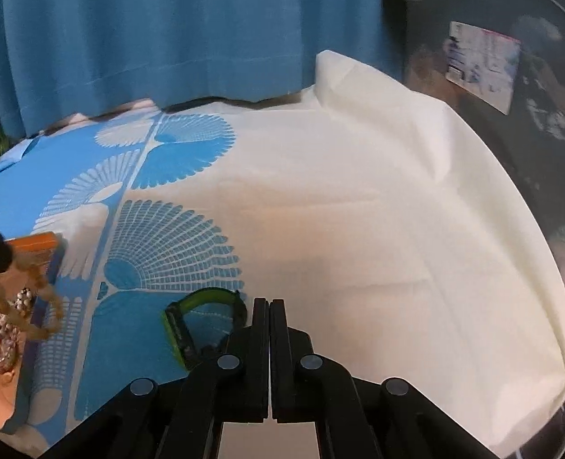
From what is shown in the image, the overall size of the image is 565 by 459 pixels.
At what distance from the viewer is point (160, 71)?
0.466 m

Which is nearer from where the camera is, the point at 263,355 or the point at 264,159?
the point at 263,355

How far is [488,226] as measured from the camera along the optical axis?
0.291m

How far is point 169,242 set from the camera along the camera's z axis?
280mm

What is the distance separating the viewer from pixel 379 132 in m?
0.441

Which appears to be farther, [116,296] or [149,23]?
[149,23]

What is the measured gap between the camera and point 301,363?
0.076 m

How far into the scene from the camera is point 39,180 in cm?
38.2

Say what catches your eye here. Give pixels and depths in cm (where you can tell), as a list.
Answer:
- bracelet (40, 303)
- watch (198, 321): 21.9 cm
- orange tray (44, 244): 26.1 cm

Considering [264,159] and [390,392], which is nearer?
[390,392]

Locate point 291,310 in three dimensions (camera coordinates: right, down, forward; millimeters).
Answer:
(8, 69, 230)

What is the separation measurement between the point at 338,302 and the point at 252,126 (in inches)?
14.62

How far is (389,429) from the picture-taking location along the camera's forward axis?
0.054 metres

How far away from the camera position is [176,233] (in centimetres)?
29.0

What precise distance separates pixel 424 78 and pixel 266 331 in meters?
0.567

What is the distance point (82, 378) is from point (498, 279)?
43.7 cm

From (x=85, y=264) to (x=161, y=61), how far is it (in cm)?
43.4

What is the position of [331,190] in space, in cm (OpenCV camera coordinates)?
(6.3, -4.9, 35.1)
